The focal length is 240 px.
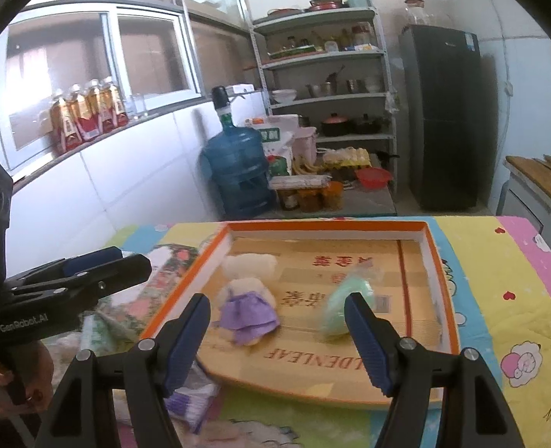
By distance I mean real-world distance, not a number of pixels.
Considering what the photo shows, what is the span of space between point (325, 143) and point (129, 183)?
1664 millimetres

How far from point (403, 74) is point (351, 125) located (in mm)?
713

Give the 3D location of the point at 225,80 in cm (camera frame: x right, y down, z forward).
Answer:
(-35.9, -102.5, 145.0)

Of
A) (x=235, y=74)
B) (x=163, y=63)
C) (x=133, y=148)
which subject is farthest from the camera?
(x=235, y=74)

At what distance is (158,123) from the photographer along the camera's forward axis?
74.0 centimetres

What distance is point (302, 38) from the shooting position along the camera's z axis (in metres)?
1.615

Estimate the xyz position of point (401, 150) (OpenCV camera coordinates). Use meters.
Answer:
(1.142, -0.678, 1.878)

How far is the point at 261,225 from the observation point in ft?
1.169

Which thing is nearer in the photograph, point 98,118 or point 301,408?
point 301,408

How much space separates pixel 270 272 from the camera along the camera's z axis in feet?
0.827

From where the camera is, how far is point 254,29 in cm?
142.4

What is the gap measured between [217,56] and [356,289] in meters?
1.765

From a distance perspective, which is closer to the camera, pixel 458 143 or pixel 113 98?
pixel 113 98

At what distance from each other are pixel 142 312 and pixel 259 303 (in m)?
0.131

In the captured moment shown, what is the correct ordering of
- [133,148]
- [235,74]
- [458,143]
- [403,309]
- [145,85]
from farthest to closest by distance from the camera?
[235,74]
[458,143]
[145,85]
[133,148]
[403,309]

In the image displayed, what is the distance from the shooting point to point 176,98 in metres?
0.944

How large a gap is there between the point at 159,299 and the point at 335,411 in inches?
8.45

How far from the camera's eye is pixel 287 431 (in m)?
0.134

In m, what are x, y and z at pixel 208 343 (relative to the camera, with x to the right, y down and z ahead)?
(-0.072, 0.127, 0.222)

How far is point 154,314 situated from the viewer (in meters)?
0.225

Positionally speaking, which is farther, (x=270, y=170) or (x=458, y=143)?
(x=458, y=143)

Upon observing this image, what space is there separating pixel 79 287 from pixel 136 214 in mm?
669

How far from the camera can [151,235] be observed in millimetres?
485
